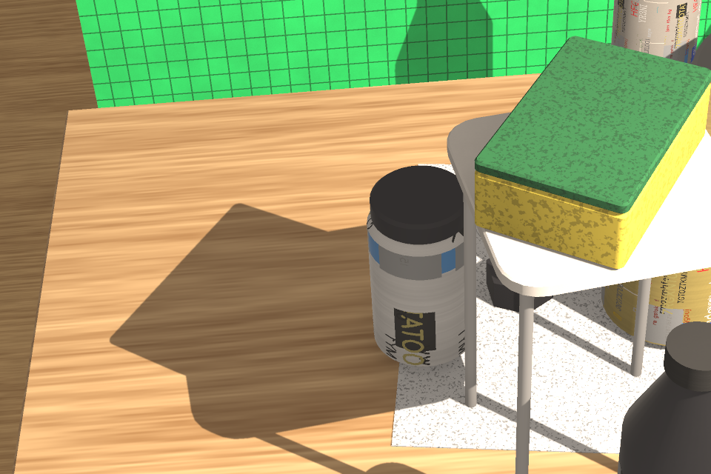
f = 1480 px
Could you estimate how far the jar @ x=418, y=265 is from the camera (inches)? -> 33.1 inches.
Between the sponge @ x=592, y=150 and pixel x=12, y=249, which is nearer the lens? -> The sponge @ x=592, y=150.
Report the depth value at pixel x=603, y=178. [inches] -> 25.7 inches.
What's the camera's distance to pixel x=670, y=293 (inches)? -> 34.2 inches.
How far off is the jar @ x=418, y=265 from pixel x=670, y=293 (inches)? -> 6.0 inches.
